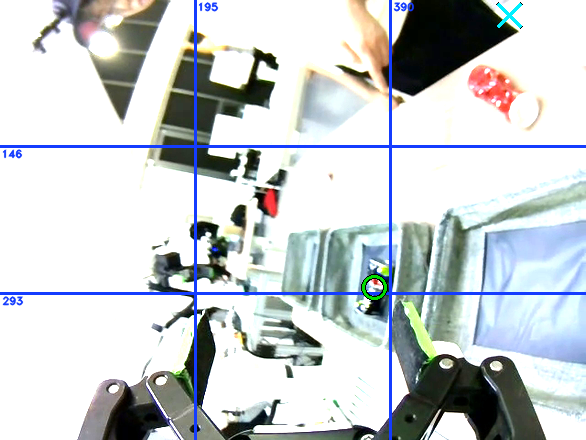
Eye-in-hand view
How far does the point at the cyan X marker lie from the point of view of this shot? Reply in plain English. Looks like 4.0 feet.
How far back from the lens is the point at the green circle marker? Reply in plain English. Estimated at 2.0 feet.
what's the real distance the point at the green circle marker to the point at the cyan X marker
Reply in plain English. approx 5.5 feet
